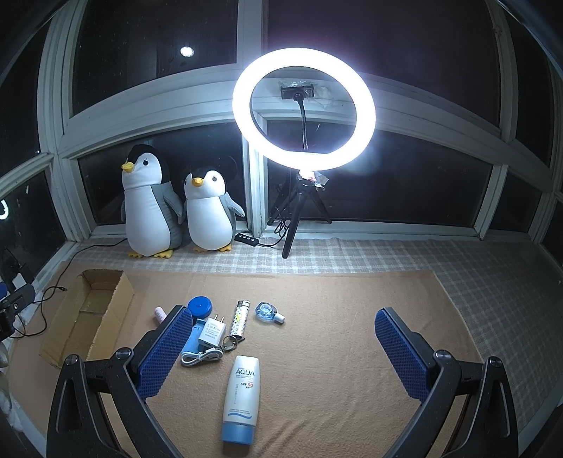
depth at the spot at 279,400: 26 centimetres
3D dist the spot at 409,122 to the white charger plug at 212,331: 64 centimetres
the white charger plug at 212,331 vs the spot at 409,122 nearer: the white charger plug at 212,331
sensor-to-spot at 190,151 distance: 51 centimetres
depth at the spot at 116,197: 58 centimetres
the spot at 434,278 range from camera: 46 centimetres
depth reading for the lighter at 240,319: 37 centimetres
